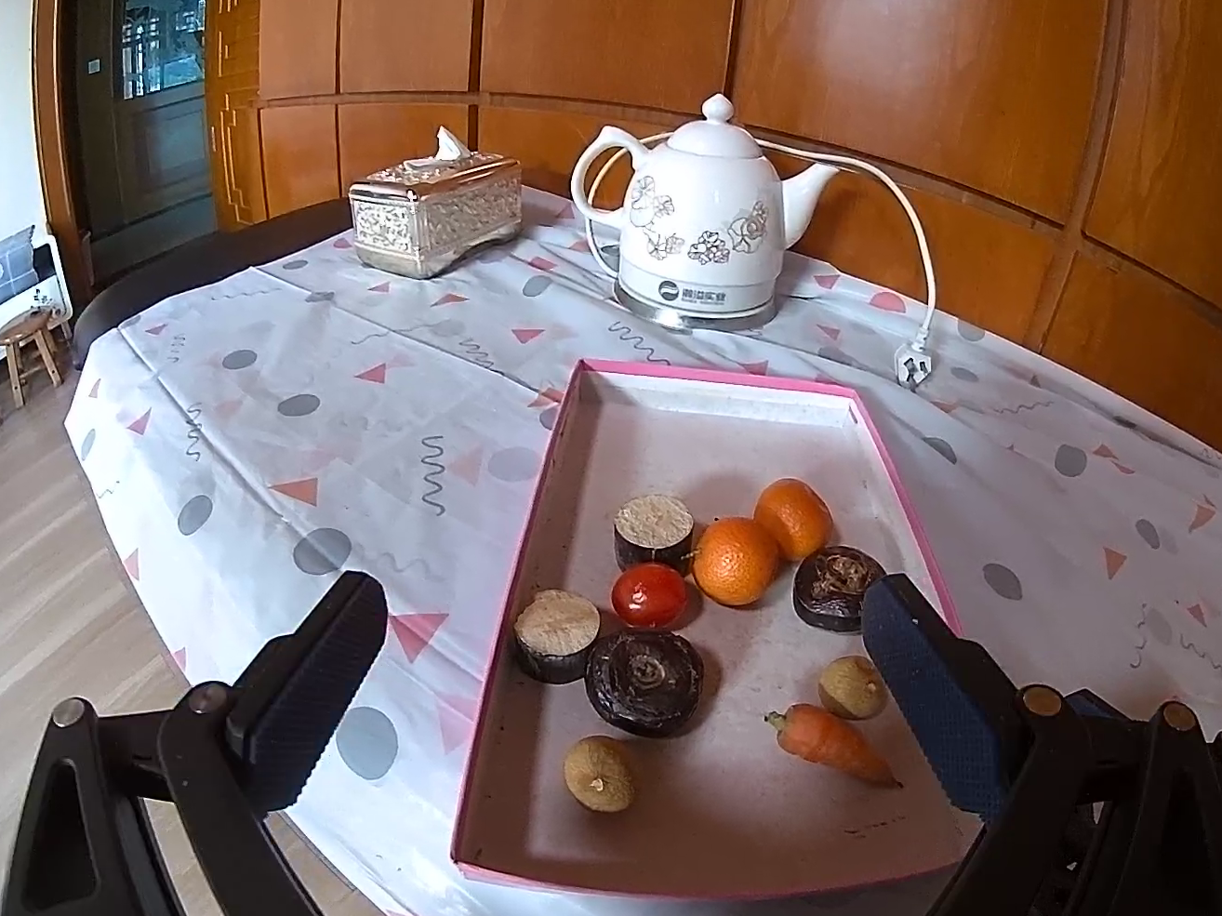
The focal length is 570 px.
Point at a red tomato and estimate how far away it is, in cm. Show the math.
Location: (651, 595)
Edges: (611, 595), (686, 595)
Size in the image = 686 - 611 = 75 px
Physical size: about 3.1 cm
Distance = focal length * physical size / size in the image = 570 * 3.1 / 75 = 23.6 cm
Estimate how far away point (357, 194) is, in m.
0.526
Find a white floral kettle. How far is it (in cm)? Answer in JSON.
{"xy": [708, 221], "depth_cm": 43.7}
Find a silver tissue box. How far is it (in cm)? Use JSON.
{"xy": [429, 209], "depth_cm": 51.3}
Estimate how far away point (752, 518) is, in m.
0.267
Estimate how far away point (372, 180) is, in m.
0.522
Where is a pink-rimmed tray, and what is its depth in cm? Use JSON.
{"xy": [728, 817], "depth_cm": 16.1}
